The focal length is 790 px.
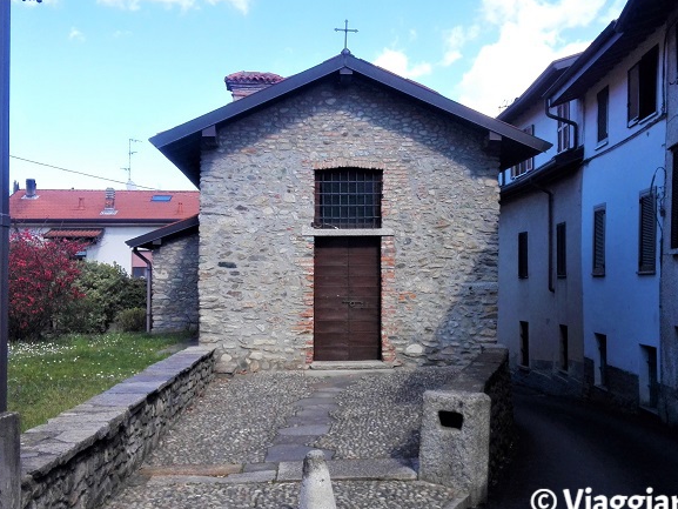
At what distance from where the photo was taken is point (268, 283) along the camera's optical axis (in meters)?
12.6

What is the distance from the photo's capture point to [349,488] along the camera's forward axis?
6.31 metres

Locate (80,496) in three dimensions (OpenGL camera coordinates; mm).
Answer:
(-1691, -1586, -5238)

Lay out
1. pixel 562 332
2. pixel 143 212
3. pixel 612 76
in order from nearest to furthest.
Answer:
pixel 612 76 → pixel 562 332 → pixel 143 212

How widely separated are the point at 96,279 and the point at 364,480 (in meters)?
18.5

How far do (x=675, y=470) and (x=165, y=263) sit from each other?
39.2 ft

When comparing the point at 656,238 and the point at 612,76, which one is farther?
the point at 612,76

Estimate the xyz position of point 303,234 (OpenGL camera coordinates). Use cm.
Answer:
(-56, 32, -1262)

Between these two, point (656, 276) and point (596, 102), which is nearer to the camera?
point (656, 276)

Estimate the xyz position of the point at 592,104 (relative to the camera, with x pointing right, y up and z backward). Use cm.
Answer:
(542, 321, -1656)

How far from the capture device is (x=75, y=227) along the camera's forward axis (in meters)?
38.7

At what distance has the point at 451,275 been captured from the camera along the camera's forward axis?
12588 mm

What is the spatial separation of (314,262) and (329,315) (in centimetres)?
92

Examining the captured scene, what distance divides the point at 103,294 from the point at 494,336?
1418cm

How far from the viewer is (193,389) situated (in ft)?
32.7

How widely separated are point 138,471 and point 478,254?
7266mm

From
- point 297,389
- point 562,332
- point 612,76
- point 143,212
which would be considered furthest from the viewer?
point 143,212

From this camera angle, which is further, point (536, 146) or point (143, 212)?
point (143, 212)

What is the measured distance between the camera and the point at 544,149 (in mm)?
12675

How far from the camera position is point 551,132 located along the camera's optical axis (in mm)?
20105

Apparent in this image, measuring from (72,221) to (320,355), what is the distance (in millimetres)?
29154

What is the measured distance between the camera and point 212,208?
12.6 metres

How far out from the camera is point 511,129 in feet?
40.7
